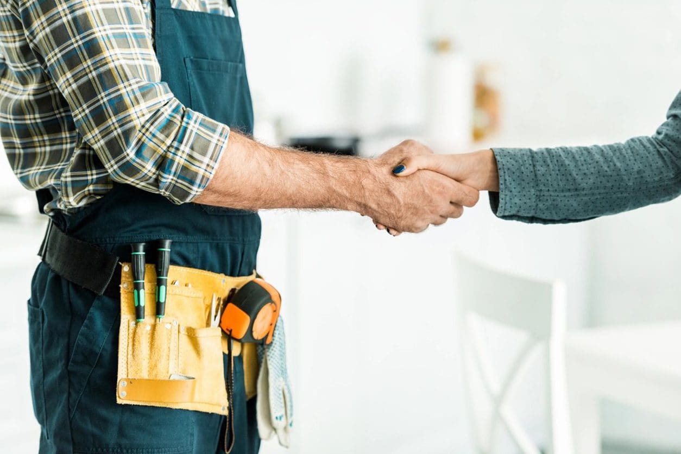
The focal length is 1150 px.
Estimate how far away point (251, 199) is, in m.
1.641
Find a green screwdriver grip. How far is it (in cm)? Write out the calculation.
Location: (162, 276)
Edges: (159, 319), (164, 239)
Size in the image = √((164 - 159)² + (319 - 239)²) = 80 px
True size ≈ 11.3 cm
Distance from the camera = focal length · true size / size in the image = 1150 · 11.3 / 80 = 162.4 cm
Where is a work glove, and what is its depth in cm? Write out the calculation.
Location: (273, 390)
Edges: (279, 317), (281, 445)
Size in the image = √((281 - 279)² + (445 - 317)²) = 128 px
True size ≈ 20.2 cm
Distance from the camera = focal length · true size / size in the image = 1150 · 20.2 / 128 = 181.5 cm
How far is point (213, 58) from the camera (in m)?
1.707
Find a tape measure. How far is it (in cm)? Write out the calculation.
Location: (252, 313)
Edges: (235, 340), (269, 284)
Size in the image = √((269 - 235)² + (340 - 284)²) = 66 px
True size ≈ 9.7 cm
Distance from the camera = focal length · true size / size in the image = 1150 · 9.7 / 66 = 169.0 cm
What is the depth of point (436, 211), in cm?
189.2
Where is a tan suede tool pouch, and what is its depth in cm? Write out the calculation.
Location: (177, 344)
Edges: (175, 266), (180, 408)
Size in the image = √((180 - 175)² + (408 - 266)²) = 142 px
True size ≈ 20.5 cm
Distance from the camera = focal length · true size / size in the image = 1150 · 20.5 / 142 = 166.0 cm
